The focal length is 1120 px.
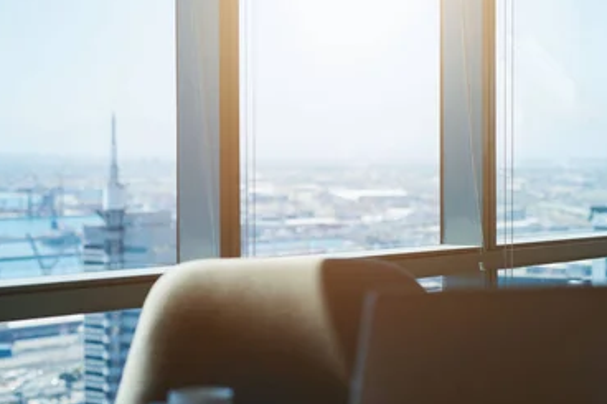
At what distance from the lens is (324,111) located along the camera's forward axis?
3489 mm

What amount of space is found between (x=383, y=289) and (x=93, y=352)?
1199mm

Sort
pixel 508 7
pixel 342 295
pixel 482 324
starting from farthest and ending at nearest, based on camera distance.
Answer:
pixel 508 7, pixel 342 295, pixel 482 324

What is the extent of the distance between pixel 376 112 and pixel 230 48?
648 millimetres

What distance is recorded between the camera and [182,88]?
320 centimetres

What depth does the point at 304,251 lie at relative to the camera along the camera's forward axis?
344 centimetres

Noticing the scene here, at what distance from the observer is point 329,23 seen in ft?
11.5

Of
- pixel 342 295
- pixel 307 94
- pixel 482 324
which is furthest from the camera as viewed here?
pixel 307 94

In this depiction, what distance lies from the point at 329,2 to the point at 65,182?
1.08 metres

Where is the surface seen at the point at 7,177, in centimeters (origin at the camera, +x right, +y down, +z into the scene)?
(-73, -6, 280)

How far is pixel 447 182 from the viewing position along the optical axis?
4.02 meters

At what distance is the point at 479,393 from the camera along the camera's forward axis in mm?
1145

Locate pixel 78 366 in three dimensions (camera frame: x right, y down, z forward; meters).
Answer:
(-0.59, 0.43, 2.96)

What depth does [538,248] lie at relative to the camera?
4211 millimetres

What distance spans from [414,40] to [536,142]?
0.67 metres

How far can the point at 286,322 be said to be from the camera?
2.02 m

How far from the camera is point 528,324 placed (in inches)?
45.0

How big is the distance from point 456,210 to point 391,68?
0.60m

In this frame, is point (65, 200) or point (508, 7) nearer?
point (65, 200)

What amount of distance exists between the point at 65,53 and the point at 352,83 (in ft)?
3.39

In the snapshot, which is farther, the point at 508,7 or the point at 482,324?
the point at 508,7

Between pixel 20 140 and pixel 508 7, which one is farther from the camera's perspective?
pixel 508 7

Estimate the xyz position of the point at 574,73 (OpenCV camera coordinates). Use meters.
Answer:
(1.06, -0.50, 4.36)
